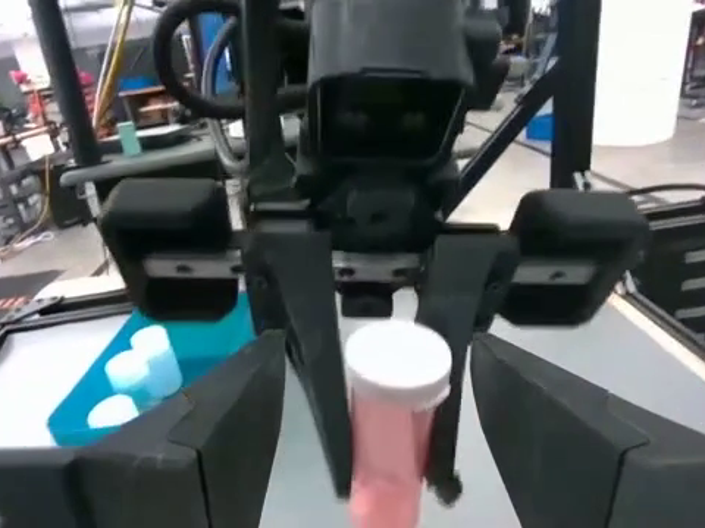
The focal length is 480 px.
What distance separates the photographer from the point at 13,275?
10.240 feet

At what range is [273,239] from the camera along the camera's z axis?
0.490 ft

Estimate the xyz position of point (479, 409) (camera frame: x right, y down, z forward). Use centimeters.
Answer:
(2.7, 3.1, 10.1)

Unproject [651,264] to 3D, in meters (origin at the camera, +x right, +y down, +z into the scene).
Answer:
(0.379, 0.001, 0.613)

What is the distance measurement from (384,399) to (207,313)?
0.332 feet

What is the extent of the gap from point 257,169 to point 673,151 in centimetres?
423.4

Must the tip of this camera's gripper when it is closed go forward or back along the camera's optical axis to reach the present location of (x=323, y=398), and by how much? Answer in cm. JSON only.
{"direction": "forward", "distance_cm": 2.1}

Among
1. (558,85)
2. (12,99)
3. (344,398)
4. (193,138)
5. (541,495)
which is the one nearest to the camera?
(541,495)

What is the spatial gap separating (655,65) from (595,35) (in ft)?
12.32

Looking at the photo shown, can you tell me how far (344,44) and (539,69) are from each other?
0.47 m

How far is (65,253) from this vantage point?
3.37 meters

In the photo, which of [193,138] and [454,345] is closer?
[454,345]

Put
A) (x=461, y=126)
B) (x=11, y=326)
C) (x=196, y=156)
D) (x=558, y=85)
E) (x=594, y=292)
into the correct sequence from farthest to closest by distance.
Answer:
(x=196, y=156) > (x=11, y=326) > (x=558, y=85) > (x=594, y=292) > (x=461, y=126)

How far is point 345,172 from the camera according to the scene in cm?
16.8

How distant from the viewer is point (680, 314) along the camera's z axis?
2.133 ft

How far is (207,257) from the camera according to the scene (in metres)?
0.17

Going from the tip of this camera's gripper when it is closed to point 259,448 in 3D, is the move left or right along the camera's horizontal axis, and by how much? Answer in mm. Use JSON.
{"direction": "left", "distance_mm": 23}

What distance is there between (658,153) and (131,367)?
411.7cm

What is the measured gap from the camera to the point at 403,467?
0.12 meters

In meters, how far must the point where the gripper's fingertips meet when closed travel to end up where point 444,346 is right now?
0.02

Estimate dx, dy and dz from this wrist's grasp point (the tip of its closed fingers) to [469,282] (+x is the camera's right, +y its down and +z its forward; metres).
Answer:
(0.031, -0.014, 0.043)

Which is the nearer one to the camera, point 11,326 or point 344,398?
point 344,398

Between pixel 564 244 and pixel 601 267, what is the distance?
0.072 ft

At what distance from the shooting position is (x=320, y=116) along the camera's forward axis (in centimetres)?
15.0

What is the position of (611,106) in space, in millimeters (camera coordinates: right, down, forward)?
(1964, -1198, 3662)

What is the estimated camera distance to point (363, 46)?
0.440 ft

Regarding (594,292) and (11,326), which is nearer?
(594,292)
